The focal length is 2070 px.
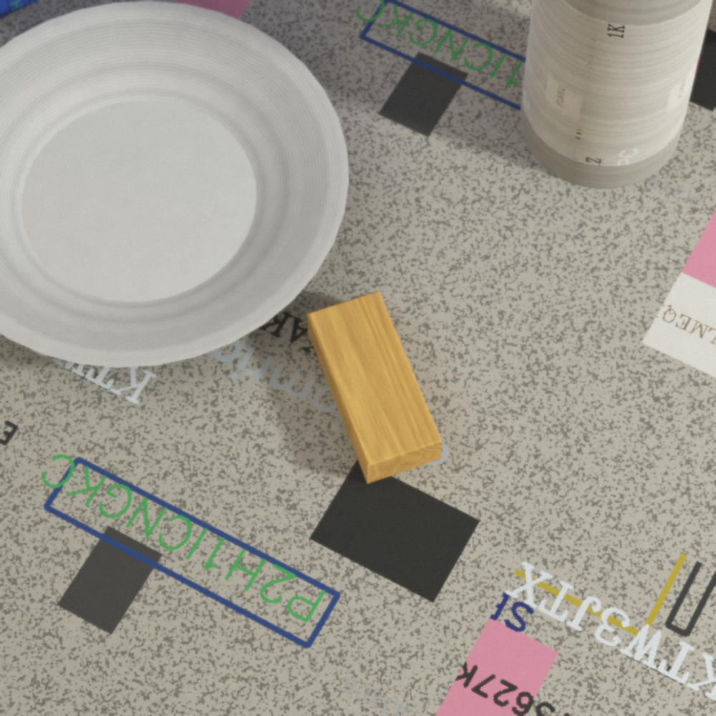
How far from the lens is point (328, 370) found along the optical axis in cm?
67.5

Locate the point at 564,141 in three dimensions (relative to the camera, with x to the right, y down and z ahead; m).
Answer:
(0.070, -0.073, 0.701)

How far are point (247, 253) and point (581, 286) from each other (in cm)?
11.4

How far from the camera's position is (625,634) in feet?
2.122

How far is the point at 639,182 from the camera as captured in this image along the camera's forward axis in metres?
0.721

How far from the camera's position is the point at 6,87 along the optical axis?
0.724 m

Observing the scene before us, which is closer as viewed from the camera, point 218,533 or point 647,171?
point 218,533

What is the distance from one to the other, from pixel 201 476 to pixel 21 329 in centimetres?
7.6

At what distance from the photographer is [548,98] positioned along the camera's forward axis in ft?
2.260

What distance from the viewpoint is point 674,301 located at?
2.296ft

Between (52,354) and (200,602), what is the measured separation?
0.095 m

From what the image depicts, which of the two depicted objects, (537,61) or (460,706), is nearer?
(460,706)

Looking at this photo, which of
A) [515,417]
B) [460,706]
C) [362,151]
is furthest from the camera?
[362,151]

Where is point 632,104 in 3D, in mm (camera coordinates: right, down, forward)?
(89, -82, 674)

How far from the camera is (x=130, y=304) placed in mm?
696

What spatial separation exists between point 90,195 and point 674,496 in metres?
0.225

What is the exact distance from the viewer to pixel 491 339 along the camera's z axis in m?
0.694

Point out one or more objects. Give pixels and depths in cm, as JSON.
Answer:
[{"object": "plate", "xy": [159, 182], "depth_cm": 71.8}]
